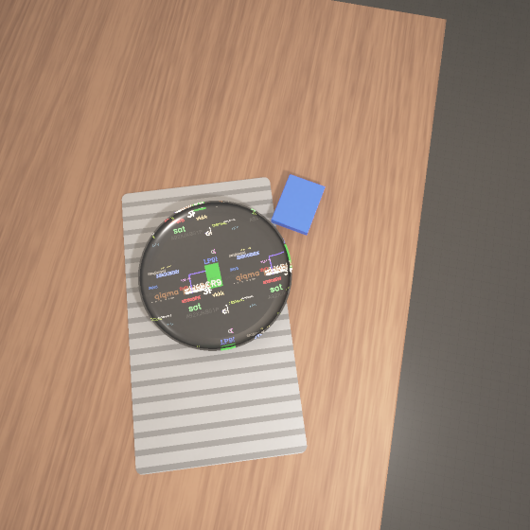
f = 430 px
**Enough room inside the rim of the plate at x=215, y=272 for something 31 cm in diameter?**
Nope.

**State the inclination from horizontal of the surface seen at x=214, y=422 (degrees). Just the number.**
0

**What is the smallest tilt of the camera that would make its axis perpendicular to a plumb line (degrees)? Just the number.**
76

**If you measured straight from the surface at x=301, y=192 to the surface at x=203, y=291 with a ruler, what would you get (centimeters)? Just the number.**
20

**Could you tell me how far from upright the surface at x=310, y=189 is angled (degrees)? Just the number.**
90

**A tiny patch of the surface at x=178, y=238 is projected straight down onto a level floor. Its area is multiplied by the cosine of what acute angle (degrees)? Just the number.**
0

